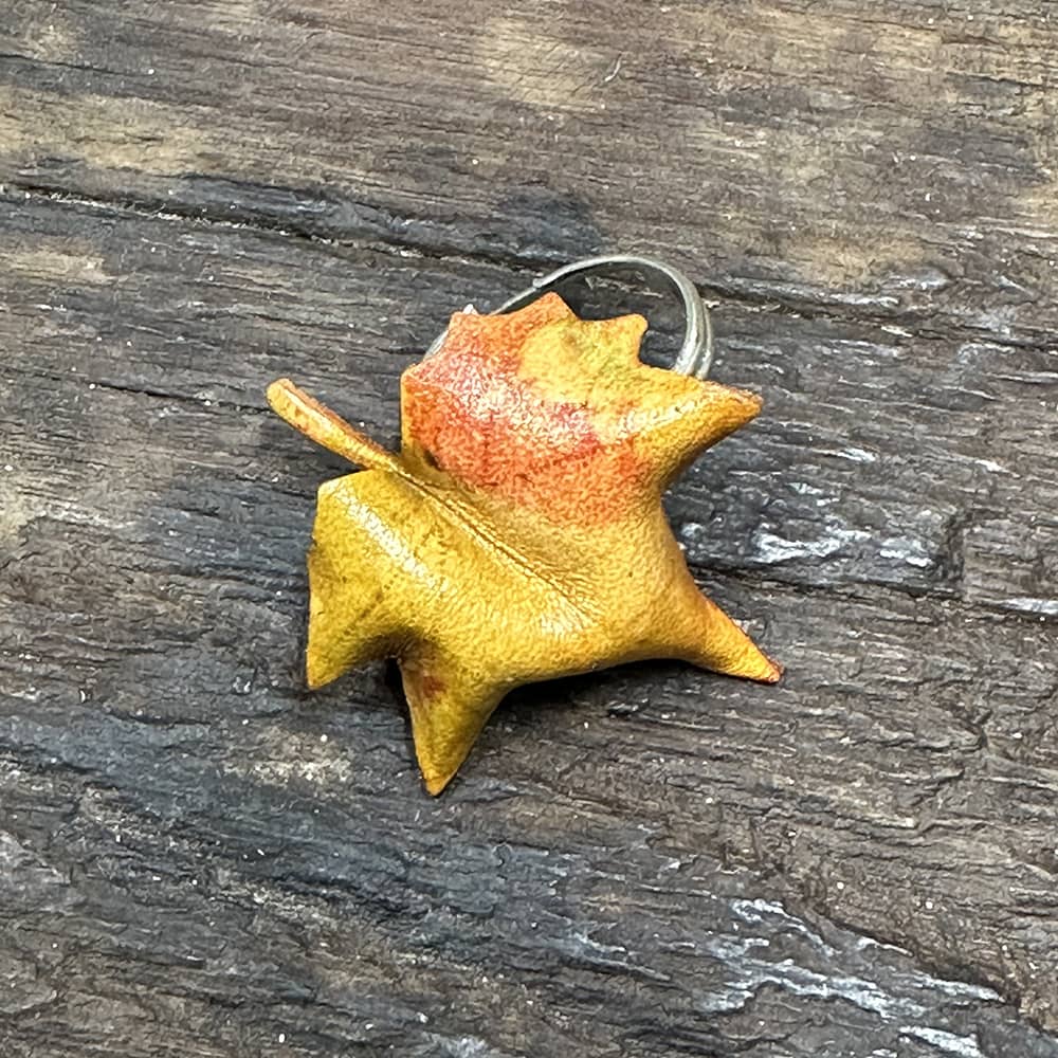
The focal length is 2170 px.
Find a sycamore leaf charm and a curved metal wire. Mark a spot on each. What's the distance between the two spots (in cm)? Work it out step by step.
Sycamore leaf charm: pixel (513, 522), depth ~ 15.5 cm
Curved metal wire: pixel (650, 271), depth ~ 16.9 cm
Offset across the image ~ 2.2 cm
Depth offset = 16.9 - 15.5 = 1.4 cm
Straight-line distance = sqrt(offset across the image**2 + depth offset**2) = sqrt(2.2**2 + 1.4**2) = 2.6 cm
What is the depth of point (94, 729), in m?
0.165
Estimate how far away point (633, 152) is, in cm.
17.8
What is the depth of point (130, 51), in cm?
18.0
